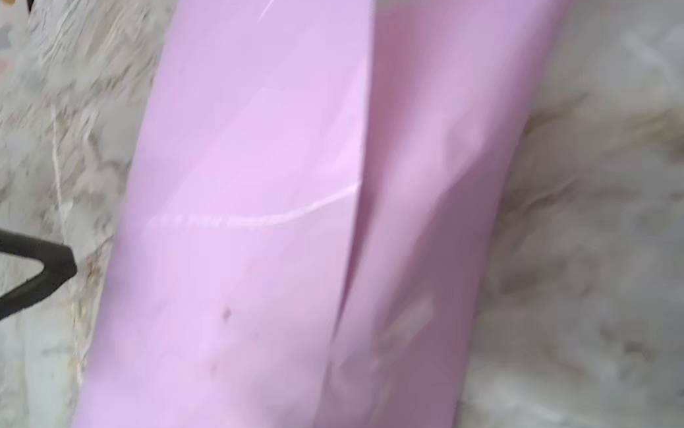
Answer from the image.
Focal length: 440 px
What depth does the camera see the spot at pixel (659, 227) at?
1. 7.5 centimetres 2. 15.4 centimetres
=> 2
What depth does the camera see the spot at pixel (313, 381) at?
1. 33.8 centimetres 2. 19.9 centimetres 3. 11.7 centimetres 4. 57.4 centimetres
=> 3
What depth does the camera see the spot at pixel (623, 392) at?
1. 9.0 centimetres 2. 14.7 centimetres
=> 2
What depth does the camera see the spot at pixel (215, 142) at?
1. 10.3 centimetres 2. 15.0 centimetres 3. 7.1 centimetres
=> 2
